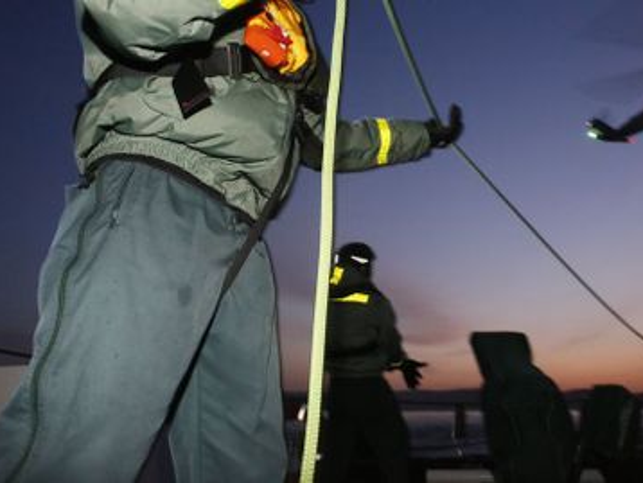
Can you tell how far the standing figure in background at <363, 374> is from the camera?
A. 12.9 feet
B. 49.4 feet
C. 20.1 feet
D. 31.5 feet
A
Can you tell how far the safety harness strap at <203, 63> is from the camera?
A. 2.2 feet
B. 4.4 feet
B
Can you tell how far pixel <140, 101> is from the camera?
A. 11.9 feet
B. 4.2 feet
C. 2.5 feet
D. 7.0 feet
B
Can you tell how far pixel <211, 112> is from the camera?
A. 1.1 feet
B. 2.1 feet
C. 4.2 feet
C
